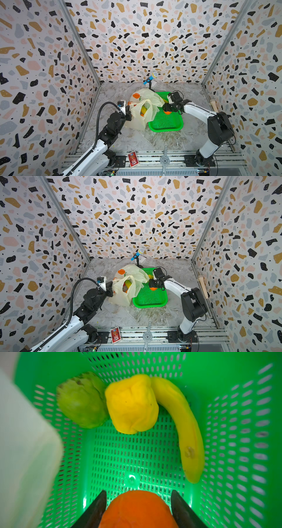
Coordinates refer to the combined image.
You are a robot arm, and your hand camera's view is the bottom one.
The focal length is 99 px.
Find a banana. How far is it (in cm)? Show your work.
Location: (183, 425)
Edge pixels: (164, 379), (201, 474)
Apparent span = sqrt((201 - 164)**2 + (474 - 379)**2) = 102 px
Actual span ~ 13.4 cm
Distance = focal length * actual span / apparent span = 99 * 13.4 / 102 = 13.0 cm
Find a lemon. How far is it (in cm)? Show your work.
Location: (131, 403)
Edge pixels: (108, 411), (156, 398)
Apparent span = sqrt((156 - 108)**2 + (411 - 398)**2) = 50 px
Actual span ~ 6.3 cm
Distance = focal length * actual span / apparent span = 99 * 6.3 / 50 = 12.5 cm
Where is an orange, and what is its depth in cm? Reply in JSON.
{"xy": [137, 509], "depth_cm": 6.6}
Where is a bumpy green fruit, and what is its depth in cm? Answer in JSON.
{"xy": [80, 400], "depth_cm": 13.9}
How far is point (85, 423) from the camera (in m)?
0.163
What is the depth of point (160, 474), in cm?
16.4
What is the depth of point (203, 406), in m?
0.148
